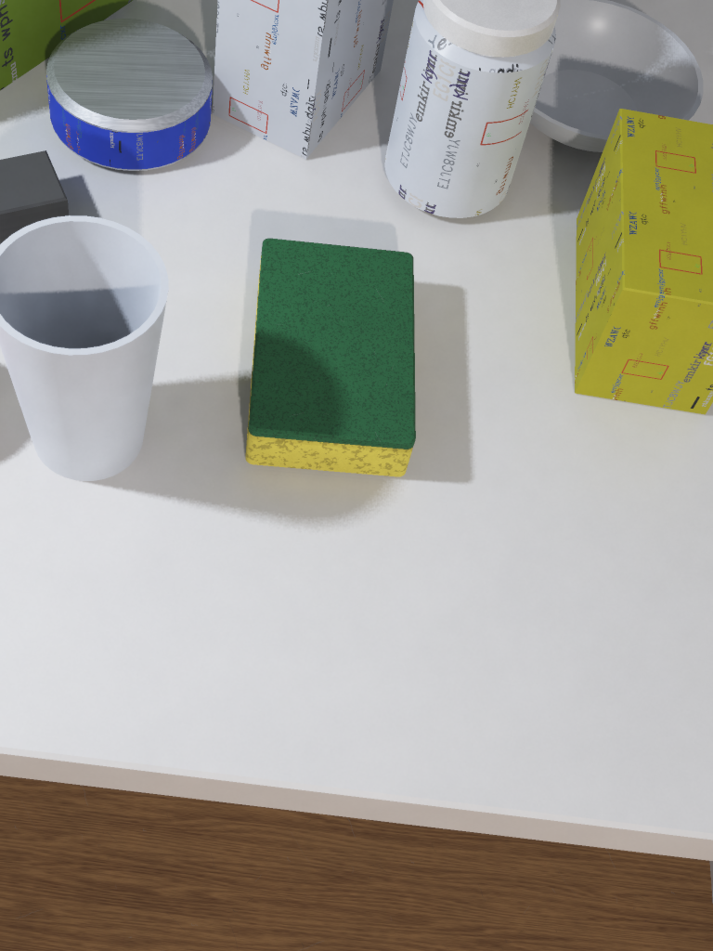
the bowl at (x=612, y=72) distance from the point at (x=16, y=29) (cm)	33.9
farther of the bowl at (x=612, y=72) and the can at (x=129, y=94)	bowl
the box at (x=647, y=267) observed depth (cm)	57.3
the sponge at (x=333, y=359) distance to camera (cm)	58.4
distance from camera to the point at (x=299, y=682) (cm)	53.0
